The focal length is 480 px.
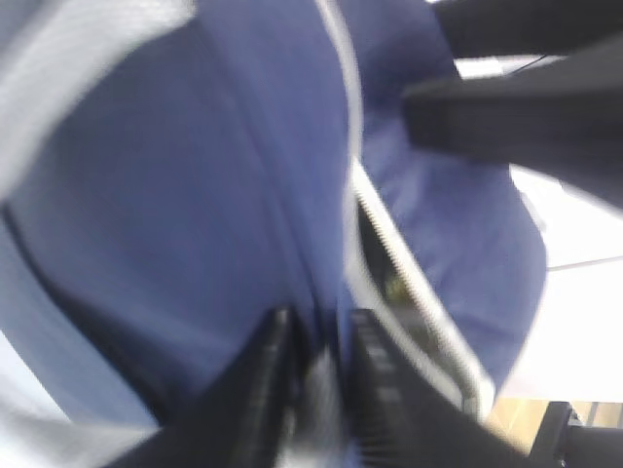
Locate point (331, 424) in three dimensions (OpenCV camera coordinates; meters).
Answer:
(0.004, 0.043, 0.101)

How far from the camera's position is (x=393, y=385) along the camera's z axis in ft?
0.269

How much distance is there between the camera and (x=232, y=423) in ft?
0.233

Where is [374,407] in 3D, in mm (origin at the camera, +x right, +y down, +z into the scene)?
(10, 31, 79)

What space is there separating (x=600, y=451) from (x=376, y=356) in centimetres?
52.3

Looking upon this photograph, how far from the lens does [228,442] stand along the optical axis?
66 mm

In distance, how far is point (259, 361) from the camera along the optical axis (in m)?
0.090

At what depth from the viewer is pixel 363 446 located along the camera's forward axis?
0.091 m

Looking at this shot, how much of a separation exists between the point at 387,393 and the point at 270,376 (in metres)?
0.021

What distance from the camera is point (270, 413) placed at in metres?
0.078

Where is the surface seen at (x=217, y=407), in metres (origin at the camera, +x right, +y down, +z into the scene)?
(-0.015, 0.030, 0.076)

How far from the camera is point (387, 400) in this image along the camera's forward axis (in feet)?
0.255

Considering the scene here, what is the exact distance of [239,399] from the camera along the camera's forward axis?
78 mm

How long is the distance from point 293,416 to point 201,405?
0.103 ft

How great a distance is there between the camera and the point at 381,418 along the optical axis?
0.074m

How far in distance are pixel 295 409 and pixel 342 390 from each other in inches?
0.43
